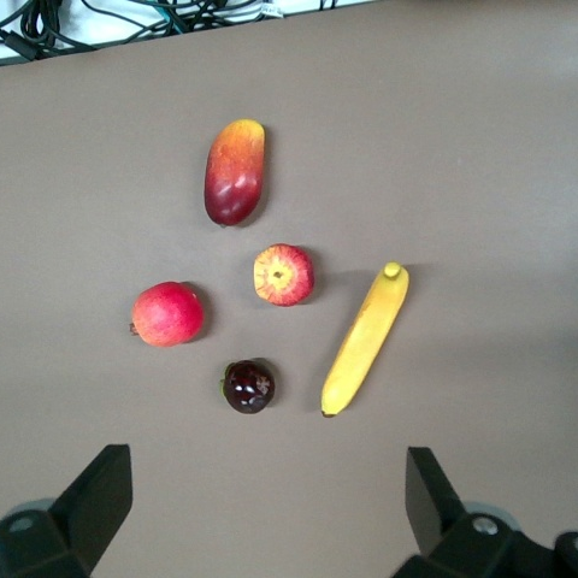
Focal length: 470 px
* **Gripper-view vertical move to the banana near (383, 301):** Up
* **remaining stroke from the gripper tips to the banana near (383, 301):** 33.8 centimetres
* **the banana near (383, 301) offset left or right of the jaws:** Right by 10.1 centimetres
